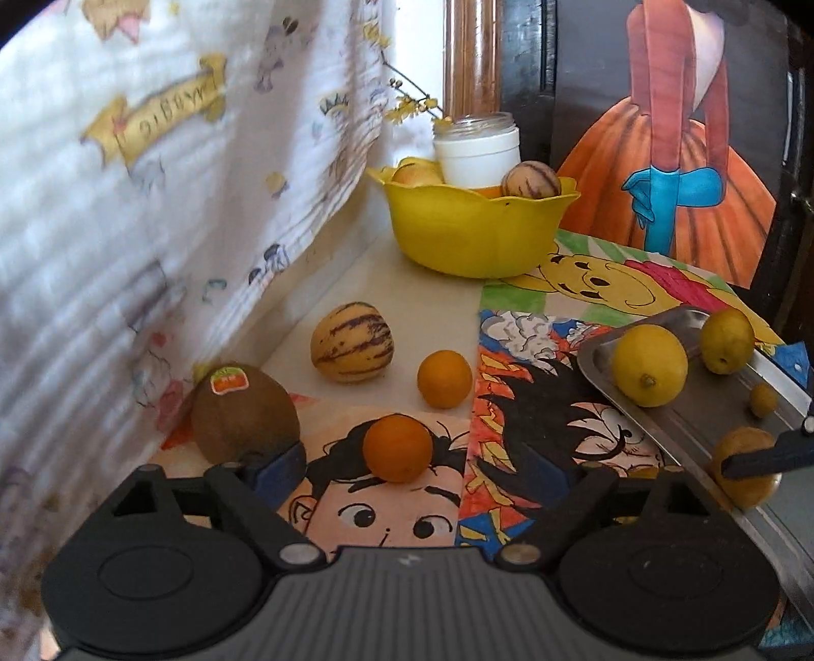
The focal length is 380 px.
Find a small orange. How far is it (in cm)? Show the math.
Pixel: (398, 447)
Opposite edges: (366, 430), (429, 466)
Span in pixels = √((429 - 366)² + (466 - 430)²) = 73 px
Actual span ≈ 3.5 cm
Distance = focal length · actual span / span in pixels = 380 · 3.5 / 73 = 18.2 cm
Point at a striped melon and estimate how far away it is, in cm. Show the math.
Pixel: (351, 341)
Opposite edges: (310, 354), (391, 333)
Span in pixels = √((391 - 310)² + (354 - 333)²) = 84 px
Actual span ≈ 5.1 cm
Distance = focal length · actual span / span in pixels = 380 · 5.1 / 84 = 23.1 cm
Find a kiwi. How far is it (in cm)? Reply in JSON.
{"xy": [244, 412], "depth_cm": 15.6}
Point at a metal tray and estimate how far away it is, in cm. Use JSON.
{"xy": [676, 422], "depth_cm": 20.5}
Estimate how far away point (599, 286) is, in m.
0.376
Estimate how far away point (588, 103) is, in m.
0.529
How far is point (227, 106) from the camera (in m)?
0.115
